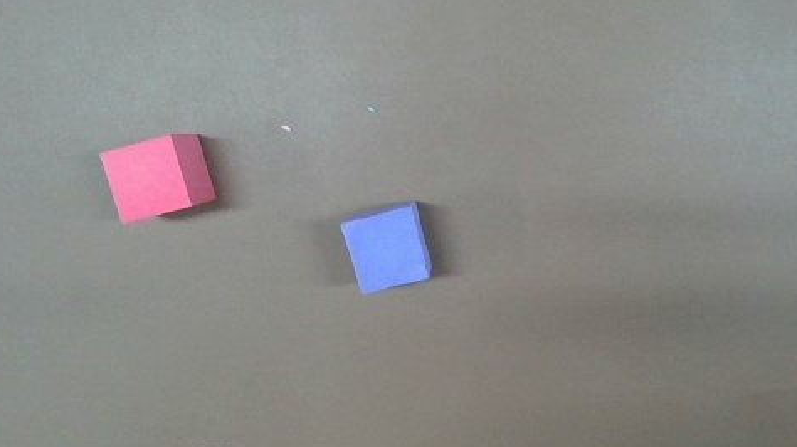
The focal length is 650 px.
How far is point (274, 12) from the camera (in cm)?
56.3
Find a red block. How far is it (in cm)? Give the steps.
Pixel: (158, 178)
Edge pixels: (112, 189), (208, 163)
Apparent size = √((208 − 112)² + (189 − 163)²) = 99 px
Actual size ≈ 7.9 cm
Depth = focal length × actual size ÷ apparent size = 650 × 7.9 ÷ 99 = 51.9 cm
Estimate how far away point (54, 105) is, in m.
0.569
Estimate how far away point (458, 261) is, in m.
0.603
